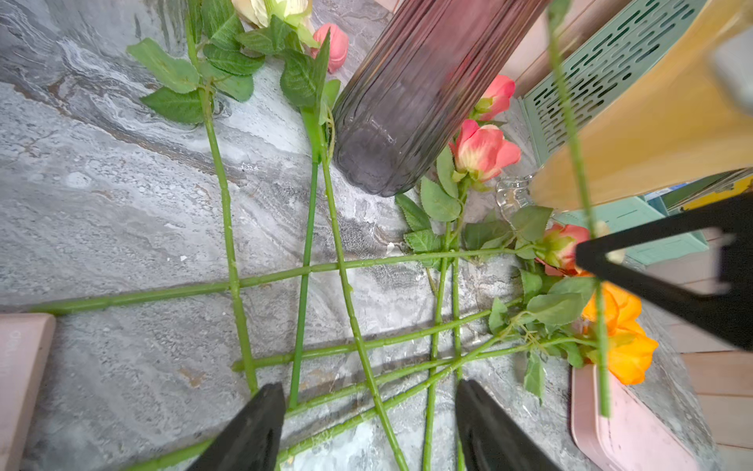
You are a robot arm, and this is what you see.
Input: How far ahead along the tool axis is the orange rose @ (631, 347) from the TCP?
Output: Along where the gripper points, the separation between its tips and the orange rose @ (631, 347) is 142 mm.
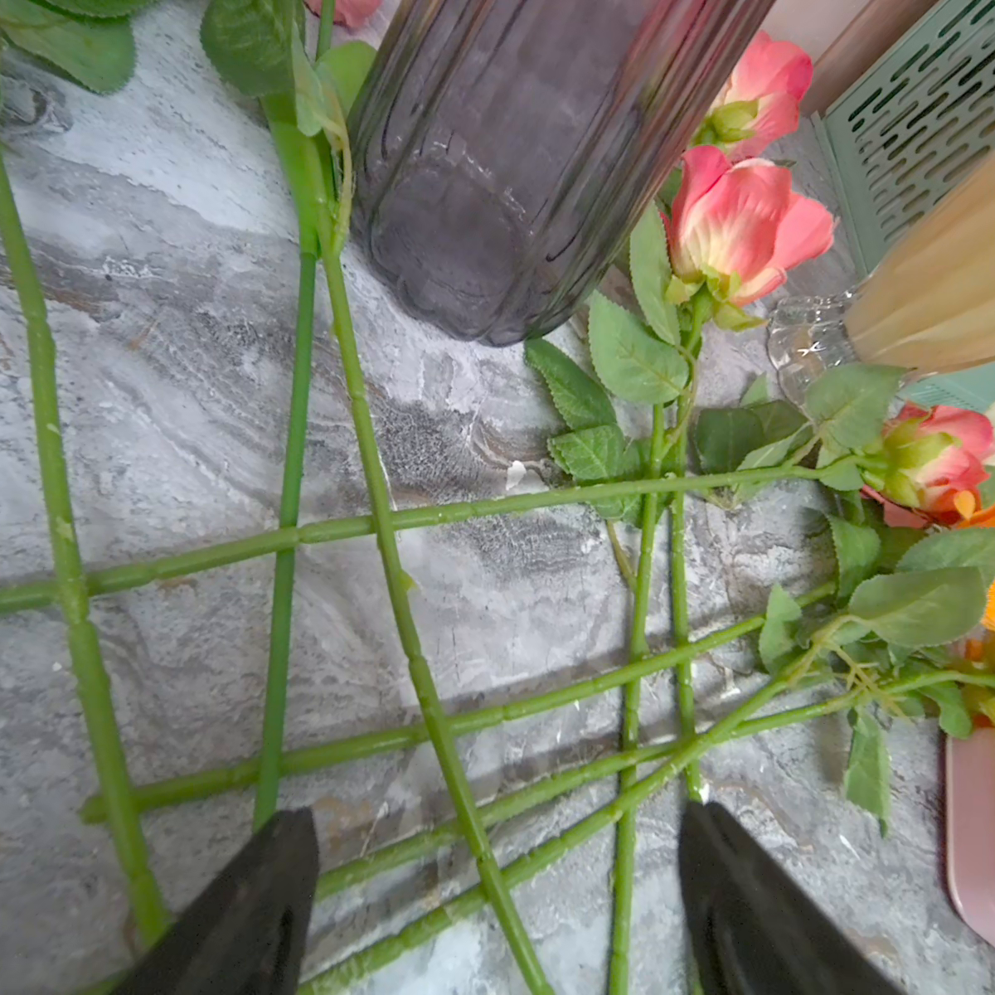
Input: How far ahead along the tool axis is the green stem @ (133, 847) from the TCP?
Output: Along where the gripper points, the separation between its tips and the green stem @ (133, 847) is 13 mm.
